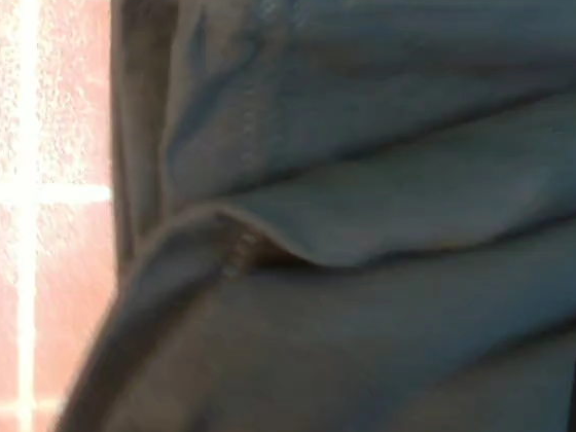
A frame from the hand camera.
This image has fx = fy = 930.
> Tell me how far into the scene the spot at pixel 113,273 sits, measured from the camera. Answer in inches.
7.1
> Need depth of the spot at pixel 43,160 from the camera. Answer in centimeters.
17.8
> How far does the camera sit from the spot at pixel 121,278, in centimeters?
17.9
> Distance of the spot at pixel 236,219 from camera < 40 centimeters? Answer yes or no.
Yes.
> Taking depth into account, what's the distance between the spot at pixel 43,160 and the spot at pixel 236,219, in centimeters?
3.8
